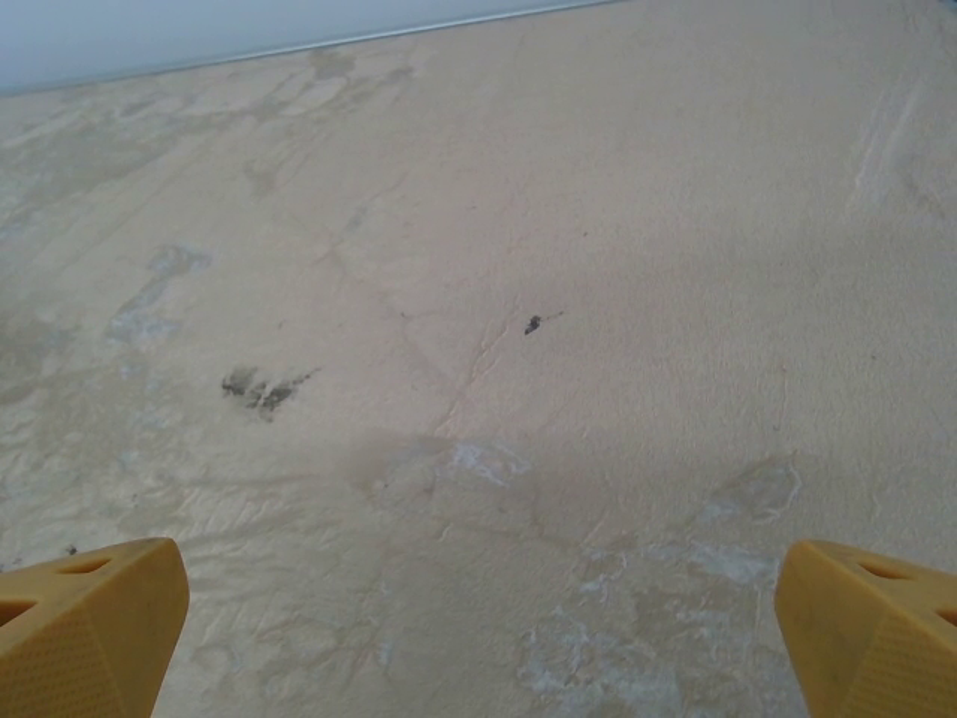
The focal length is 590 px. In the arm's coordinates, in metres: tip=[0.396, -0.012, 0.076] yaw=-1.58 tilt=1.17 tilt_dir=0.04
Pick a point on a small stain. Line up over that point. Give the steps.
Small stain: pixel (262, 388)
Going straight down, the gripper lands at: (513, 663)
Offset right in the image ≈ -0.086 m
Offset up in the image ≈ 0.090 m
Image right, in the arm's axes = (cos(yaw), sin(yaw)) = (cos(-1.58), sin(-1.58)) = (-0.009, -1.000)
Image up, in the arm's axes = (-sin(yaw), cos(yaw)) = (1.000, -0.009)
Move = offset right · image right + offset up · image up = -0.086 · (-0.009, -1.000) + 0.090 · (1.000, -0.009) = (0.091, 0.085) m
New position = tip + move = (0.396, -0.012) + (0.091, 0.085) = (0.487, 0.073) m
Length of the move = √(0.091² + 0.085²) = 0.125 m
Lined up before the move (within 0.02 m)? 0.125 ≥ 0.02, so no
